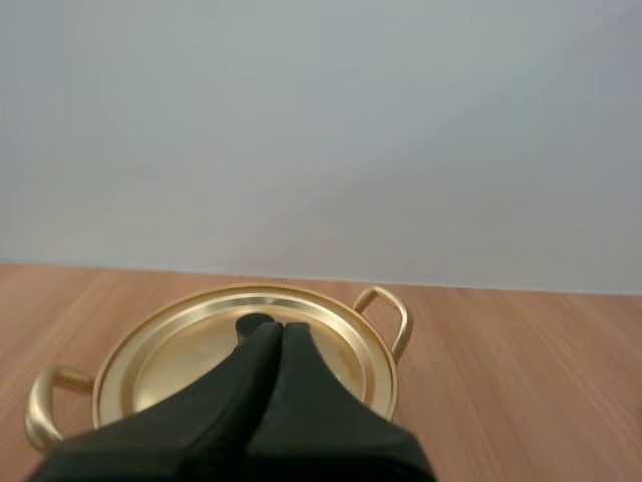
(1) Is the lid at (182, 355) or the point at (107, 83) the nearer one?
Solution: Measured from the camera, the closer of the lid at (182, 355) and the point at (107, 83) is the lid at (182, 355).
(2) Please tell me the depth of the point at (208, 97) as seen from the camera.
Solution: Along the camera's viewing axis, the point at (208, 97) is 14.1 inches out.
(3) Which lies at a shorter distance from the camera: the point at (501, 133) or the point at (576, 441)?
Solution: Between the point at (501, 133) and the point at (576, 441), the one that comes first in depth is the point at (576, 441).
(4) what depth is the point at (252, 165) at
Solution: The z-distance from the camera to the point at (252, 165) is 15.3 inches.
(5) How far apart are the point at (549, 83) and the lid at (182, 355) in real space, point to point?
Solution: The actual distance between the point at (549, 83) and the lid at (182, 355) is close to 15.3 inches.
(6) Estimate depth: the point at (549, 83).
Solution: The camera sees the point at (549, 83) at a depth of 14.4 inches.
